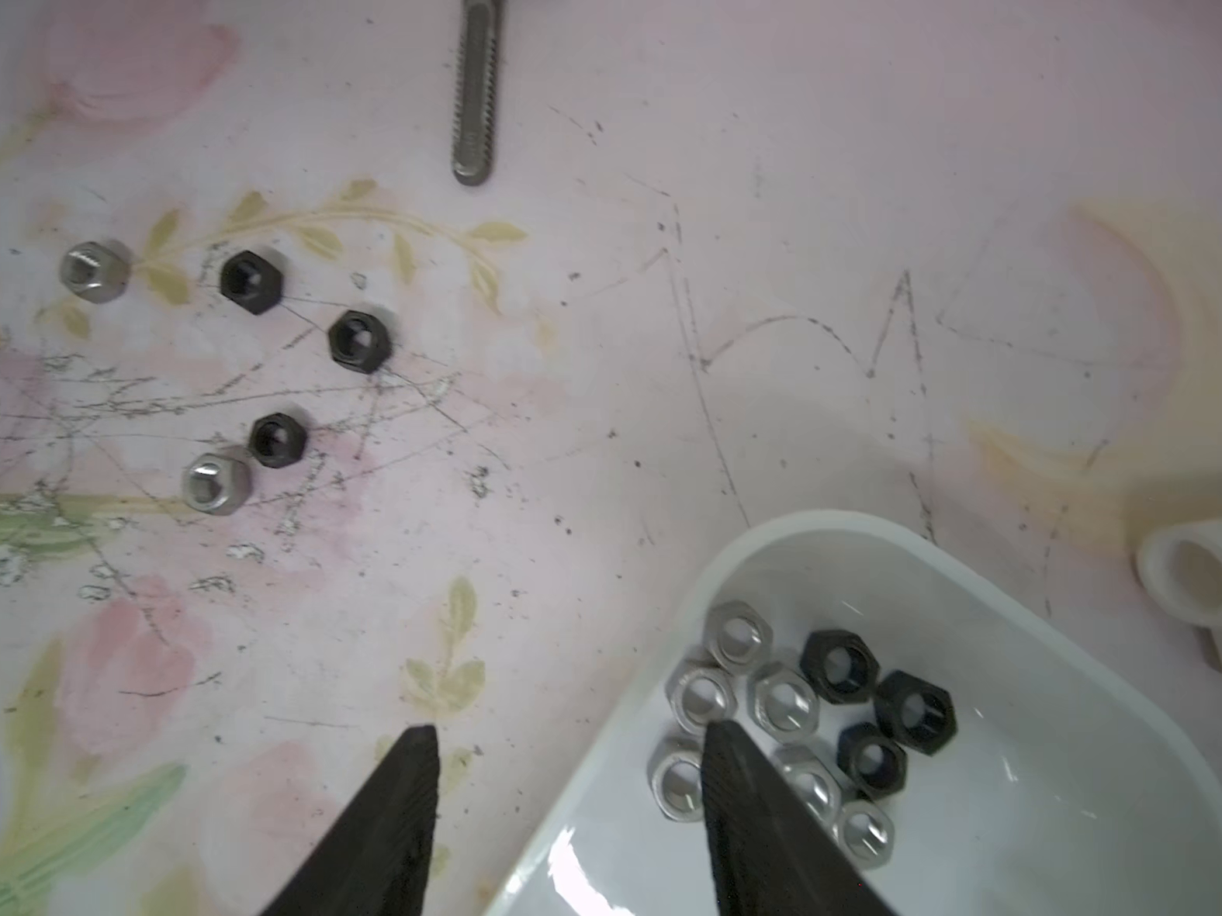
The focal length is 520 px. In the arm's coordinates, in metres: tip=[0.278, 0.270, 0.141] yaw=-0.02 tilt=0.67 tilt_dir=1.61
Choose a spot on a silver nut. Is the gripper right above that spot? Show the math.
Silver nut: at (93, 267)
Spot straight below the gripper: (581, 653)
Gap right in the image: about -0.238 m
Gap up in the image: about 0.164 m
Image right, in the arm's axes = (cos(yaw), sin(yaw)) = (cos(-0.02), sin(-0.02)) = (1.000, -0.020)
Image up, in the arm's axes = (-sin(yaw), cos(yaw)) = (0.020, 1.000)
Move = gap right * image right + gap up * image up = -0.238 * (1.000, -0.020) + 0.164 * (0.020, 1.000) = (-0.235, 0.169) m
Goal = tip + move = (0.278, 0.270) + (-0.235, 0.169) = (0.043, 0.439) m
Distance to move = sqrt((-0.235)^2 + 0.169^2) = 0.289 m
Lined up (within 0.02 m)? 0.289 >= 0.02, so no
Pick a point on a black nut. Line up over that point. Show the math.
Black nut: at (915, 707)
Spot straight below the gripper: (581, 653)
Gap right in the image: about 0.129 m
Gap up in the image: about -0.015 m
Image right, in the arm's axes = (cos(yaw), sin(yaw)) = (cos(-0.02), sin(-0.02)) = (1.000, -0.020)
Image up, in the arm's axes = (-sin(yaw), cos(yaw)) = (0.020, 1.000)
Move = gap right * image right + gap up * image up = 0.129 * (1.000, -0.020) + (-0.015) * (0.020, 1.000) = (0.129, -0.018) m
Goal = tip + move = (0.278, 0.270) + (0.129, -0.018) = (0.407, 0.252) m
Distance to move = sqrt(0.129^2 + (-0.018)^2) = 0.130 m
Lined up to begin with (within 0.02 m)? 0.130 >= 0.02, so no
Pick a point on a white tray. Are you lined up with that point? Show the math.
White tray: at (1065, 820)
Spot straight below the gripper: (581, 653)
Gap right in the image: about 0.183 m
Gap up in the image: about -0.053 m
Image right, in the arm's axes = (cos(yaw), sin(yaw)) = (cos(-0.02), sin(-0.02)) = (1.000, -0.020)
Image up, in the arm's axes = (-sin(yaw), cos(yaw)) = (0.020, 1.000)
Move = gap right * image right + gap up * image up = 0.183 * (1.000, -0.020) + (-0.053) * (0.020, 1.000) = (0.182, -0.057) m
Goal = tip + move = (0.278, 0.270) + (0.182, -0.057) = (0.460, 0.213) m
Distance to move = sqrt(0.182^2 + (-0.057)^2) = 0.191 m
Lined up (within 0.02 m)? 0.191 >= 0.02, so no
